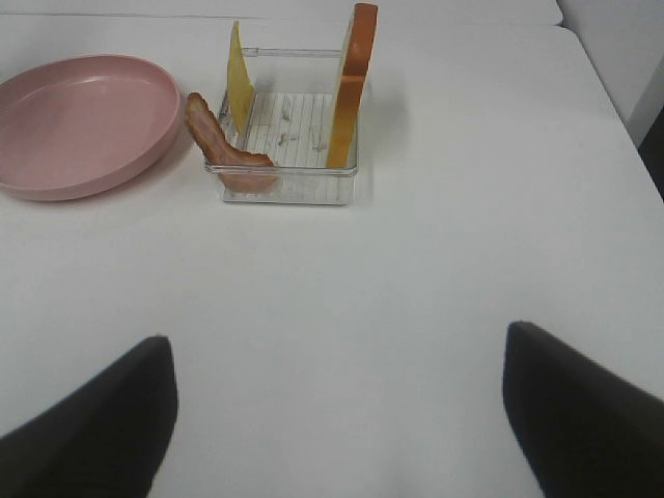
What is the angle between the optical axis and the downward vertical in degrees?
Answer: 38
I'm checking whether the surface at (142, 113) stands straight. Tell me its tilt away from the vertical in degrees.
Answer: 88
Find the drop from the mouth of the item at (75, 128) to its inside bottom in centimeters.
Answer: 2.4
